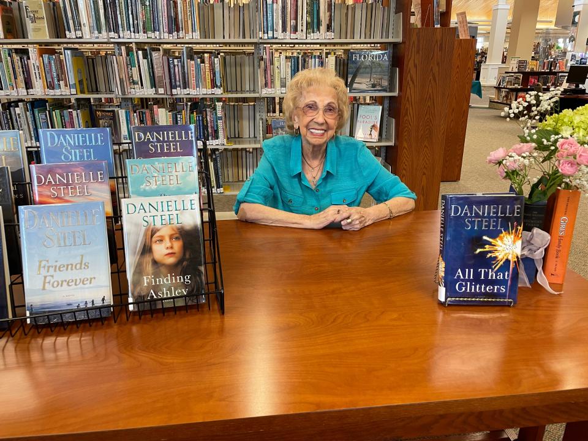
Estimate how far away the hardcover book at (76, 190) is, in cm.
95.8
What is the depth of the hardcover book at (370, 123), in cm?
390.6
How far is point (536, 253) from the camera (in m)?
1.045
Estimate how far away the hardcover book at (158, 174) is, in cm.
99.6
